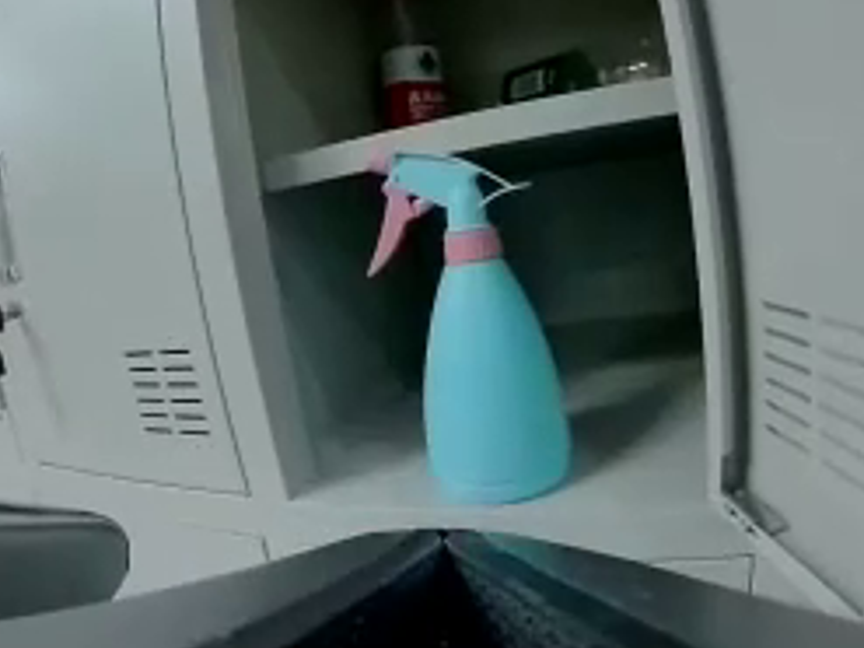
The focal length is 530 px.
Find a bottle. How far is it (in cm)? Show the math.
Location: (491, 345)
Endpoints: (427, 156), (506, 501)
Apparent size = sqrt((506 - 427)**2 + (501 - 156)**2) = 354 px
Physical size ~ 19.1 cm
Depth = focal length * physical size / apparent size = 530 * 19.1 / 354 = 28.6 cm
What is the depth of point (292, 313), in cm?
34.7
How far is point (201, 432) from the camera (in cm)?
31.2
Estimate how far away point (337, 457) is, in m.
0.352
